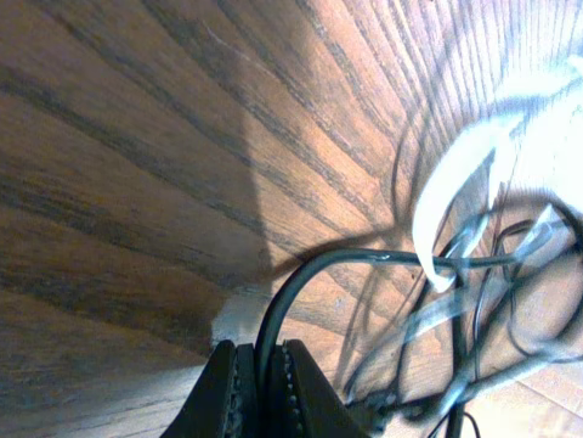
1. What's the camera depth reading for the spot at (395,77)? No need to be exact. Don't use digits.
One hundred twelve millimetres.
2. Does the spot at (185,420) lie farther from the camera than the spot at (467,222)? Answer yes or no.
No.
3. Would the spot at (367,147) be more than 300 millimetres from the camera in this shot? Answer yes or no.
No.
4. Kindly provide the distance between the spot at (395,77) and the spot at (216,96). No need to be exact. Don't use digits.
Sixty-three millimetres.
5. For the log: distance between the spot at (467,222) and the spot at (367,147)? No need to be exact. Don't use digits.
One hundred forty-three millimetres.
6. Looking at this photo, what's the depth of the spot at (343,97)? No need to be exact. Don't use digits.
Ninety-seven millimetres.
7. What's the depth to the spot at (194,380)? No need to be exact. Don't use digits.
Ninety-three millimetres.
